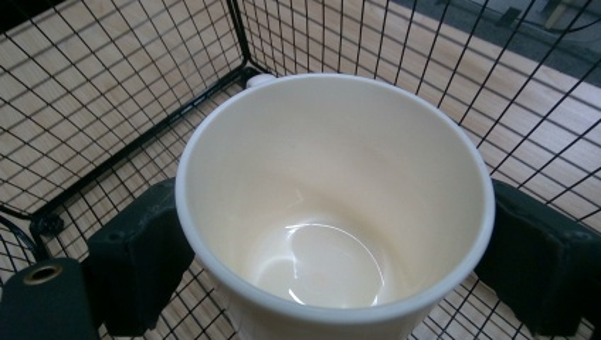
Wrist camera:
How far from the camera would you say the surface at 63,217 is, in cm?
Around 21.1 cm.
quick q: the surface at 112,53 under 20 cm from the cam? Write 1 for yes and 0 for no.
0
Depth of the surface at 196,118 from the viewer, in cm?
Around 24.5 cm.
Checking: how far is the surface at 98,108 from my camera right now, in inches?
Around 10.4 in.
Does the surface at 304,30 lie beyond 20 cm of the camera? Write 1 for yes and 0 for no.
1
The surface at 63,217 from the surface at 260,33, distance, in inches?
Around 8.1 in.
